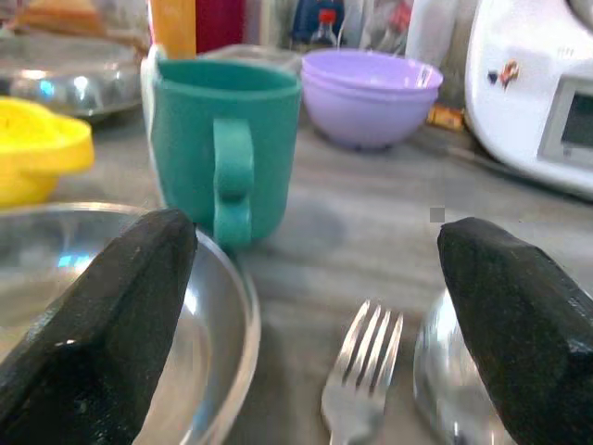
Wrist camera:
Looking through the camera, the spoon at (445, 389) is about 14.3 centimeters away.
Looking through the camera, the spot at pixel (477, 270) is about 8.1 centimeters away.
Looking through the camera, the fork at (359, 389) is about 14.4 centimeters away.
Looking through the camera, the spot at pixel (263, 311) is about 17.6 centimeters away.
Looking through the camera, the spot at pixel (355, 192) is about 29.5 centimeters away.
Looking through the camera, the spot at pixel (159, 29) is about 39.2 centimeters away.
From the camera, the spot at pixel (316, 121) is more distant than the spot at pixel (149, 347) by 31.4 centimeters.
The straight-line distance between the spoon at (445, 389) and the fork at (359, 389) is 3.3 centimeters.
